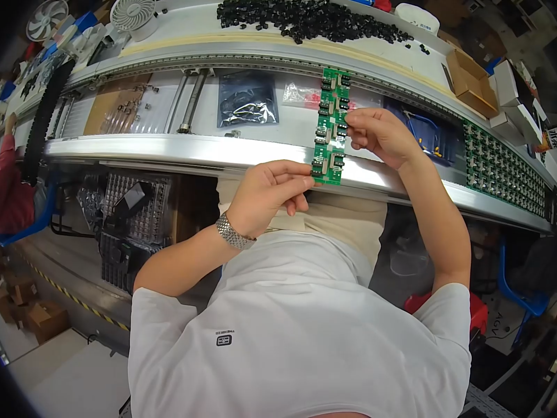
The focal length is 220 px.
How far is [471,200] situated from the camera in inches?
13.18

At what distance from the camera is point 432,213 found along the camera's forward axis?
0.277m

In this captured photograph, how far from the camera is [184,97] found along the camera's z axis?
1.409 ft

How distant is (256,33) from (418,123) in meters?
0.434

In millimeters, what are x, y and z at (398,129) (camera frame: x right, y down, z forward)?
(168, -113, 253)

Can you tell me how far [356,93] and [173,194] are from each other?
606mm

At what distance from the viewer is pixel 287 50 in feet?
1.106

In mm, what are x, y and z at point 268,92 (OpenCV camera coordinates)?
(-26, -263, 433)

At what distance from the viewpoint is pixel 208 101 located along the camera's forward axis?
0.436 m

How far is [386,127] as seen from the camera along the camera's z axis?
0.837ft

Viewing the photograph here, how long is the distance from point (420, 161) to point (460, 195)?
0.195 metres

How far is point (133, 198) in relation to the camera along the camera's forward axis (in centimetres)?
51.0

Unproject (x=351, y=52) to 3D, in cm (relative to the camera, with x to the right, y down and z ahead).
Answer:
(14.3, -32.1, 33.3)

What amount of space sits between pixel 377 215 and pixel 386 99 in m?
0.306

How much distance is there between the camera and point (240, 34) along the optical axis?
326 millimetres

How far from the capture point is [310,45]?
0.334 m
